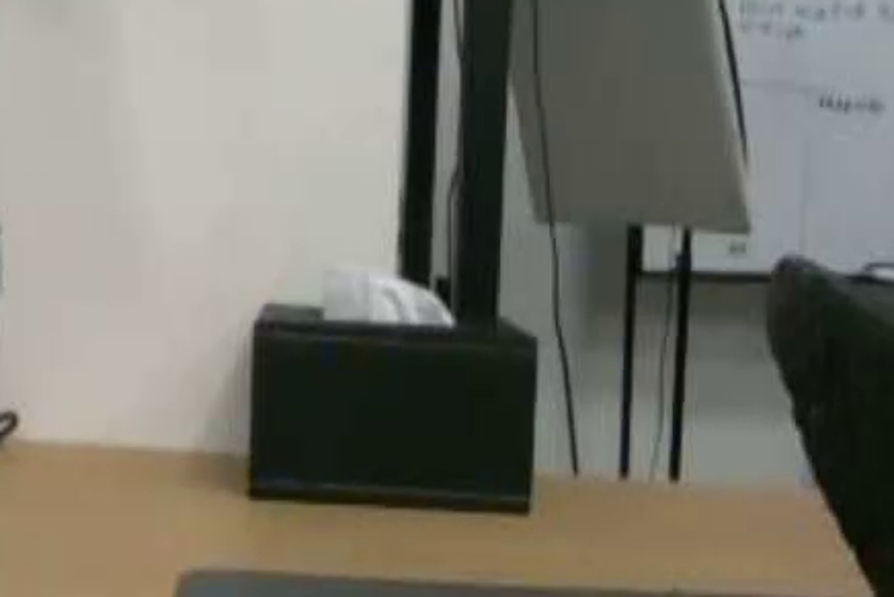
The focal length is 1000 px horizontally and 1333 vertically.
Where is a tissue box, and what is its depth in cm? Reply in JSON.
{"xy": [368, 413], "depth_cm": 70.0}
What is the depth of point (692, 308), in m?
3.01
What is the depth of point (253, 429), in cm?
70.2
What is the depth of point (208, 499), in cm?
70.6
